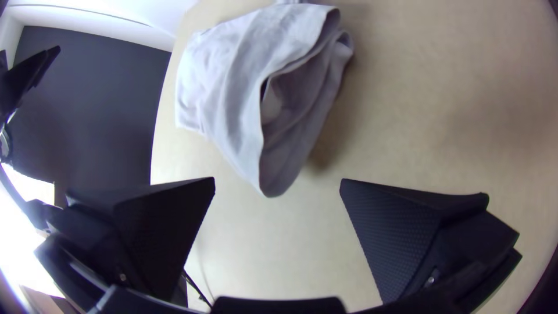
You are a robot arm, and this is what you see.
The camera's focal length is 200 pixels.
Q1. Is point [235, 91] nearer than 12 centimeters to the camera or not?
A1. Nope.

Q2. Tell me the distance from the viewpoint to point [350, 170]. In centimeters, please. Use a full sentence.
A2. Relative to the camera, point [350, 170] sits at a depth of 17.2 centimeters.

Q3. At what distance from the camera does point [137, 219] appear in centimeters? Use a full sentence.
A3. The estimated depth of point [137, 219] from the camera is 4.7 centimeters.

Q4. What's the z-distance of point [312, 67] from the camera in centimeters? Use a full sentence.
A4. Point [312, 67] sits 17.4 centimeters from the camera.

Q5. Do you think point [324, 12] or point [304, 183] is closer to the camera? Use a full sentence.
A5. Depth-wise, of point [324, 12] and point [304, 183], the nearer is point [324, 12].

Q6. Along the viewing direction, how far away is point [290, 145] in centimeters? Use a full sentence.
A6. Relative to the camera, point [290, 145] sits at a depth of 18.1 centimeters.

